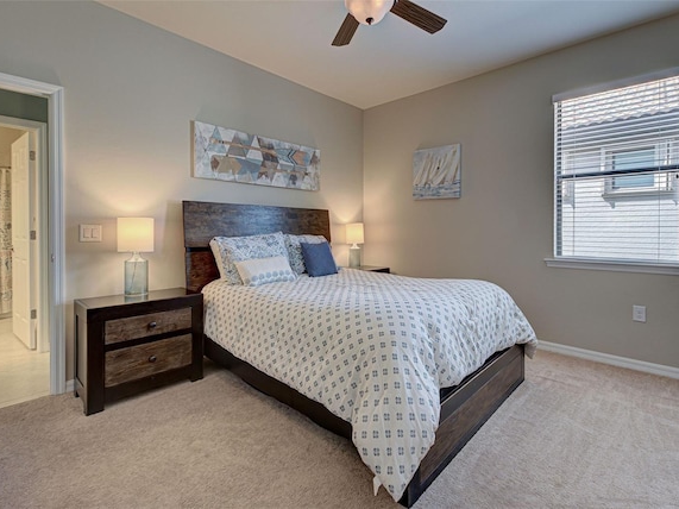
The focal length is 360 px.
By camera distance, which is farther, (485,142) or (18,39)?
(485,142)

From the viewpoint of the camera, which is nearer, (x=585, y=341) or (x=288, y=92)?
(x=585, y=341)

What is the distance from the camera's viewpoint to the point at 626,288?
2.90m

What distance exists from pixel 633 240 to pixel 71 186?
14.1ft

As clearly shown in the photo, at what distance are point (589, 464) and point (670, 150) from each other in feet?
8.03

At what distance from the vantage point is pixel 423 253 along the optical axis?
13.9 feet

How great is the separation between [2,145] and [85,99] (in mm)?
2962

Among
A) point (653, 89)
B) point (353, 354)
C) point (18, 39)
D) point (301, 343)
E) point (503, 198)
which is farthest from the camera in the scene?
point (503, 198)

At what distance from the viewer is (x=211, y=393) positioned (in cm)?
250

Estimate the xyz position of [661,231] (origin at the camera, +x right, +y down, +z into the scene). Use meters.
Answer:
(2.51, -0.18, 2.73)

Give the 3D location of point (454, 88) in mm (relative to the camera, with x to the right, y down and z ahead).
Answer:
(1260, -1808, 3873)

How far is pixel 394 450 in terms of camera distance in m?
1.36

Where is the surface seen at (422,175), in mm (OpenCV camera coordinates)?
(977, -925, 4166)

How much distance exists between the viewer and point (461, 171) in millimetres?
3843

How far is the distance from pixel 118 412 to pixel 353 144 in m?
3.79

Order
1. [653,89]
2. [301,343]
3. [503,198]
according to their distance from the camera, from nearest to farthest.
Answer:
[301,343]
[653,89]
[503,198]

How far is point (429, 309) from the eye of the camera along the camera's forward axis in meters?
1.83

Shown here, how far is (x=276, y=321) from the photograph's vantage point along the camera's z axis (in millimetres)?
2127

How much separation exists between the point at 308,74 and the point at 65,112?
220 cm

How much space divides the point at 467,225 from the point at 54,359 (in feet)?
12.3

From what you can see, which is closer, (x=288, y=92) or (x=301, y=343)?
(x=301, y=343)

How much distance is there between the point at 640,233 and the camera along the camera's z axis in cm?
283

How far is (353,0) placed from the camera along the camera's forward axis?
1.97 m
